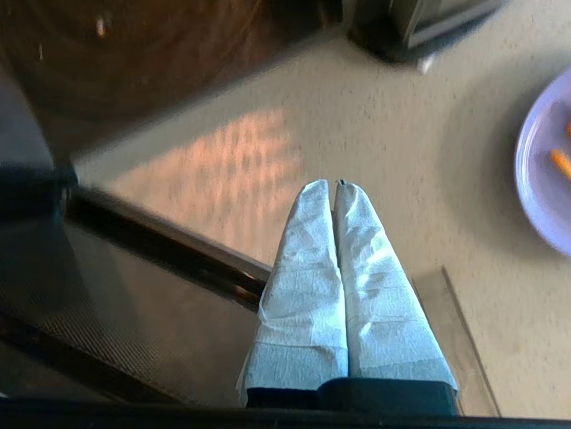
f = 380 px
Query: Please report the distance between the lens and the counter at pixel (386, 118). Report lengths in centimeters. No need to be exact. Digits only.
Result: 37
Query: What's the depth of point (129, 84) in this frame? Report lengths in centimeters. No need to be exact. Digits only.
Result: 36
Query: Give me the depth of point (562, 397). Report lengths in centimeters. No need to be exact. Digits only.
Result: 38
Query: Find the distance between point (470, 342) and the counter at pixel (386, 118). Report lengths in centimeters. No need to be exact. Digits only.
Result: 25
